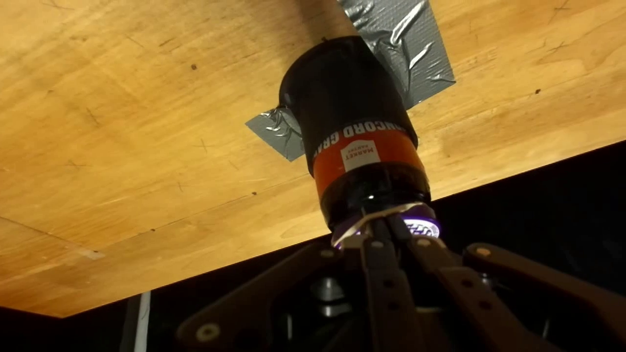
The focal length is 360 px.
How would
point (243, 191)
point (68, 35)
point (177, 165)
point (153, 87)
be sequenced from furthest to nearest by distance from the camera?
point (243, 191) → point (177, 165) → point (153, 87) → point (68, 35)

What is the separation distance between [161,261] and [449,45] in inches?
17.95

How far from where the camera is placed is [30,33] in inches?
8.49

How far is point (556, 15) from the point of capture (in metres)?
0.27

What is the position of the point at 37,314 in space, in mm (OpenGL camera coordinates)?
(-497, -247, -647)

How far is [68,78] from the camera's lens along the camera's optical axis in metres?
0.24

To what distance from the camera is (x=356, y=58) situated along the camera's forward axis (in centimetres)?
25.6

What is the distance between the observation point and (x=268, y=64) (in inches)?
10.28

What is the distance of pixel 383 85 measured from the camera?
255 millimetres

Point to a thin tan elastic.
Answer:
(379, 215)

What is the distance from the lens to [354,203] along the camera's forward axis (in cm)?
20.4

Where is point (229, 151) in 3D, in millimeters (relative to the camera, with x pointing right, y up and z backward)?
(-79, 25, -336)

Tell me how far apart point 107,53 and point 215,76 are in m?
0.07

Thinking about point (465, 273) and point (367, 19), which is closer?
point (465, 273)

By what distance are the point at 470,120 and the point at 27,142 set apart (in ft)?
1.28

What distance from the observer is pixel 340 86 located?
245mm

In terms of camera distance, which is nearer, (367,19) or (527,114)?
(367,19)

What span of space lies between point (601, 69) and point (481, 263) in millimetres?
322
